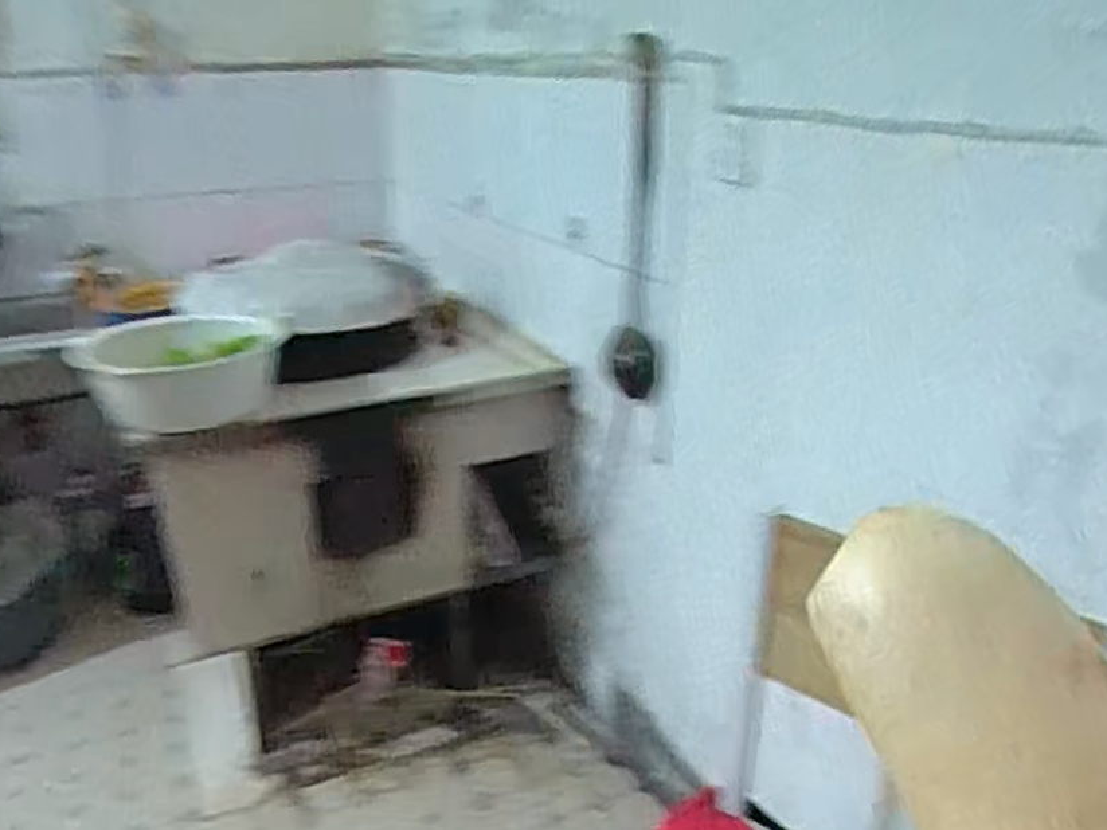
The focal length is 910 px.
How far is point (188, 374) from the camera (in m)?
1.50
